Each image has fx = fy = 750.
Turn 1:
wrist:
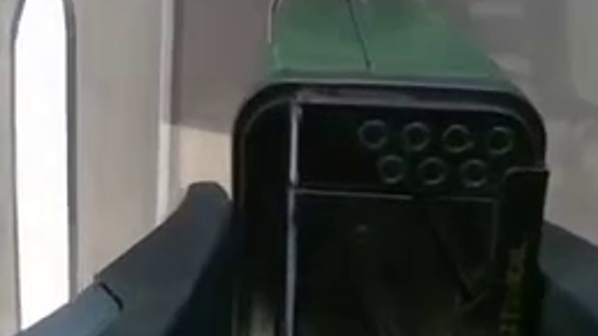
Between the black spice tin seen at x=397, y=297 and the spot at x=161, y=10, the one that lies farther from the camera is the spot at x=161, y=10.
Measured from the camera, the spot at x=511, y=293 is 80 millimeters away.
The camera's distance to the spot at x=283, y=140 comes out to 77 millimeters.
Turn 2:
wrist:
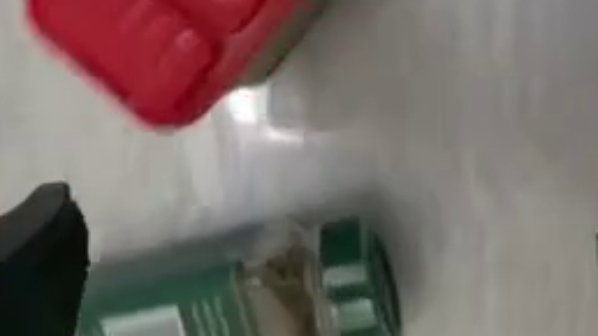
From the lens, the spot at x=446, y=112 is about 222 millimeters away.
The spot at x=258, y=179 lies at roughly 236 millimeters from the camera.
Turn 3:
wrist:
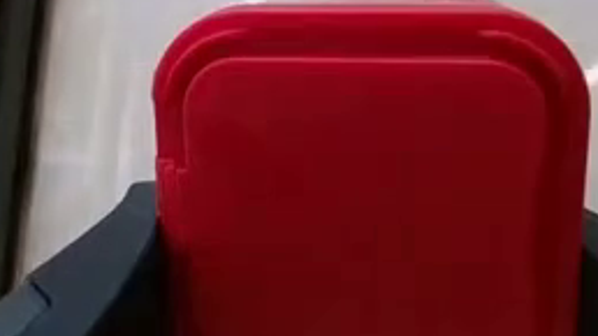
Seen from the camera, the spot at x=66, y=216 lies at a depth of 281 millimeters.
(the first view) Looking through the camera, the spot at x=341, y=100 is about 75 millimeters away.
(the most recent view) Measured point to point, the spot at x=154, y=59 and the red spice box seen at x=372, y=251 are 215 millimeters apart.
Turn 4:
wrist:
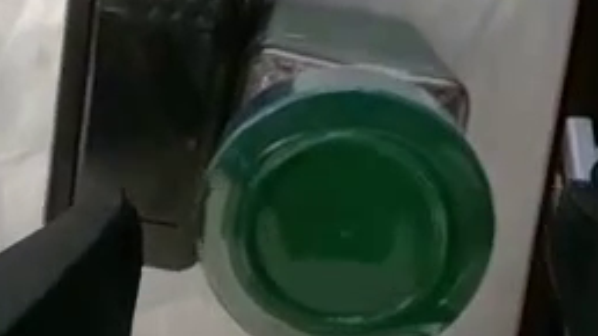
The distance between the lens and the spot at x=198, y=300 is 245 millimeters.
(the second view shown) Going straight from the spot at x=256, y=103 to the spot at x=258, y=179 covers 24 millimeters.
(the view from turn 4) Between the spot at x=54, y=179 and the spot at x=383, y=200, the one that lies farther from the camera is the spot at x=54, y=179.
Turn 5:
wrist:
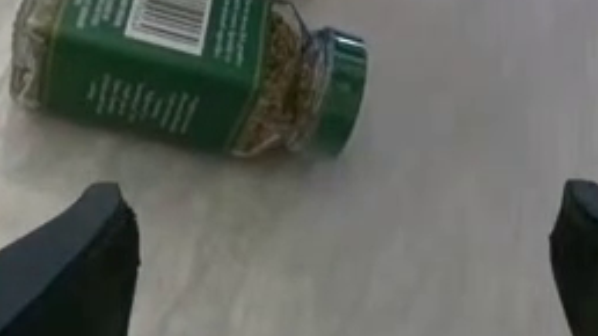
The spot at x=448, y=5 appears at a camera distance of 336 millimeters.
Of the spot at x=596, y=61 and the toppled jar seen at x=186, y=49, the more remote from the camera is the spot at x=596, y=61.
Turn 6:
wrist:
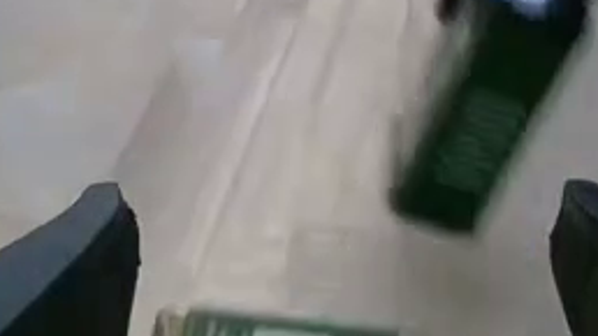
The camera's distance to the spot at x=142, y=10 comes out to 377 millimeters.
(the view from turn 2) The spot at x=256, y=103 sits 231 millimeters from the camera.
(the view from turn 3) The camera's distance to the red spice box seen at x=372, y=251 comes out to 82 millimeters.
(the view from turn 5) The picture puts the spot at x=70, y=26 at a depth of 211 millimeters.
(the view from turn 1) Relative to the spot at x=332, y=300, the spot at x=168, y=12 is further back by 66 millimeters.
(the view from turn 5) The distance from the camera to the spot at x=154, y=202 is 241 millimeters.
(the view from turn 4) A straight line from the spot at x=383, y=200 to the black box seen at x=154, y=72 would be 53 millimeters long.
